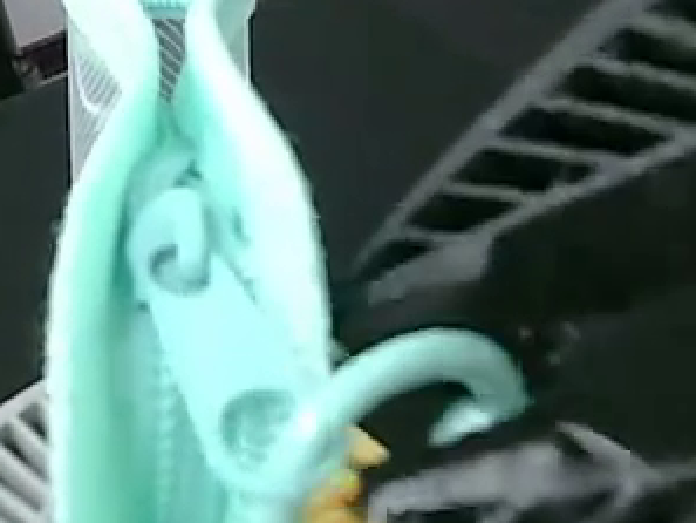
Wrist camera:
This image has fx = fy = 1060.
Point [69, 481] is at a depth of 9.1 cm.
Point [692, 26] is at a depth of 8.6 cm.
Point [146, 477] appears at a camera distance of 9.5 cm.
From the look of it, point [413, 282] is 9.7 cm from the camera.
Of point [441, 313] and point [650, 507], the camera is closer to point [650, 507].
Point [12, 503] sits 9.9 cm from the camera.
